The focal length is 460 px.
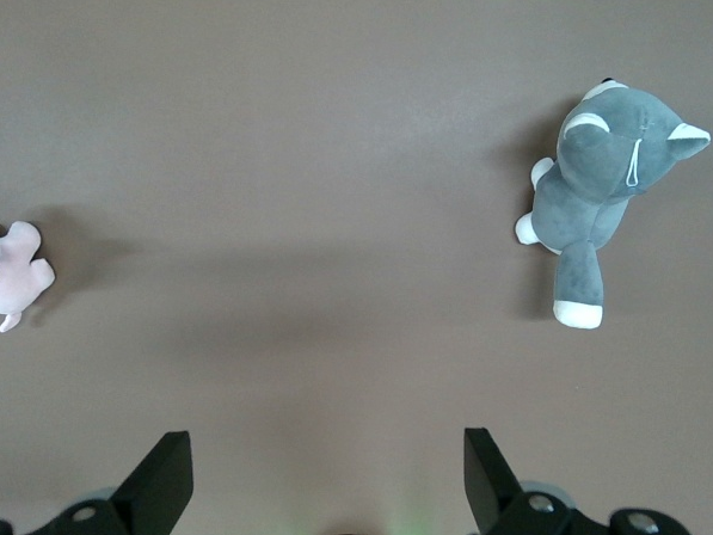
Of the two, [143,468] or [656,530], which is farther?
[143,468]

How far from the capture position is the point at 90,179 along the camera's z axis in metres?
0.616

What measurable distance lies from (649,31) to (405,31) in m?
0.296

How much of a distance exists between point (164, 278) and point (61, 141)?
0.731 feet

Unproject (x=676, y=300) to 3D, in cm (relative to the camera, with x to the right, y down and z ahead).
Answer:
(43.5, 4.5, 62.1)

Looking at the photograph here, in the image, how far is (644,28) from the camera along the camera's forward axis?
556 mm

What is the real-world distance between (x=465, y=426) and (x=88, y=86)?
27.17 inches

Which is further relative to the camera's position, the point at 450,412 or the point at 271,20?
the point at 450,412

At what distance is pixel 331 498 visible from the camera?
0.702 metres

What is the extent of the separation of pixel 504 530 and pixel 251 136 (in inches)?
22.67

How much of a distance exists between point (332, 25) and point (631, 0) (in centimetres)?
36.2

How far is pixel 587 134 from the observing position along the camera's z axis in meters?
0.442

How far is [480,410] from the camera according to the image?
0.664m

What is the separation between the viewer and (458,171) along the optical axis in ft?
1.962

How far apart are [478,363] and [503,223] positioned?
7.82 inches

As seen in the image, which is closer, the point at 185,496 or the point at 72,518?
the point at 72,518

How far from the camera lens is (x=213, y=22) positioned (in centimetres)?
57.3

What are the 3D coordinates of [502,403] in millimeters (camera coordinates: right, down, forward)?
(209, 195, 661)

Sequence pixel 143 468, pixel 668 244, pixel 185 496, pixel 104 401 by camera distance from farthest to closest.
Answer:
1. pixel 104 401
2. pixel 668 244
3. pixel 185 496
4. pixel 143 468

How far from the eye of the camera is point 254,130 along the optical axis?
596 mm

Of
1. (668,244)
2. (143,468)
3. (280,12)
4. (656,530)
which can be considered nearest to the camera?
(656,530)

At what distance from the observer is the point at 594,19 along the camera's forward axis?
556mm

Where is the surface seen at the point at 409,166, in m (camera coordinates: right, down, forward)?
(0.068, -0.131, 0.599)
